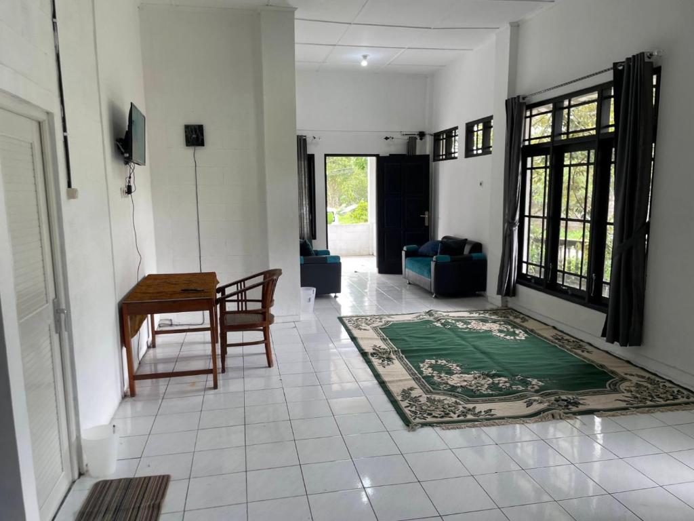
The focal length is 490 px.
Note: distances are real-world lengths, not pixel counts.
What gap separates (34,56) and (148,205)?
9.36 ft

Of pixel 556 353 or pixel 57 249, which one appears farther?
pixel 556 353

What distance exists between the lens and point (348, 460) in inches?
107

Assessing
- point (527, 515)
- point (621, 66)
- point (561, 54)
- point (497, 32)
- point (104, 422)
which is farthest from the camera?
point (497, 32)

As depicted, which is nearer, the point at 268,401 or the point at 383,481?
the point at 383,481

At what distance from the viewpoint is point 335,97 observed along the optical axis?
8297 mm

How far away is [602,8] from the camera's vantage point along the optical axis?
4281mm

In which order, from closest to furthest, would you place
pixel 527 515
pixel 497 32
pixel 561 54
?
pixel 527 515, pixel 561 54, pixel 497 32

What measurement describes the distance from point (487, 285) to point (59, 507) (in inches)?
205

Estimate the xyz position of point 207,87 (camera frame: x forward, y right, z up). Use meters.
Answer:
(5.18, -1.47, 1.81)

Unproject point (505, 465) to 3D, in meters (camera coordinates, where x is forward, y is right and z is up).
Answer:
(2.65, 0.86, -1.10)

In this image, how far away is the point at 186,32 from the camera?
200 inches

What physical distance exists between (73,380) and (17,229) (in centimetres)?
90

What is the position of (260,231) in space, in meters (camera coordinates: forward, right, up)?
(5.46, -0.96, 0.32)

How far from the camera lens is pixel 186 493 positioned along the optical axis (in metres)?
2.43

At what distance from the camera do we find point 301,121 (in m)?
8.30

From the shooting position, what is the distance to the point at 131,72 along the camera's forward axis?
4.41 meters

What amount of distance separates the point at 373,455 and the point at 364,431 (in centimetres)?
27

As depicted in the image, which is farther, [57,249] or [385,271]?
[385,271]

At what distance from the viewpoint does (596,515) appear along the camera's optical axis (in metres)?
2.24

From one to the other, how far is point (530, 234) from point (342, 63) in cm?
400

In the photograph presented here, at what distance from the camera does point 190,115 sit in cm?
517

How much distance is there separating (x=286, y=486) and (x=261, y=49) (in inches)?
168
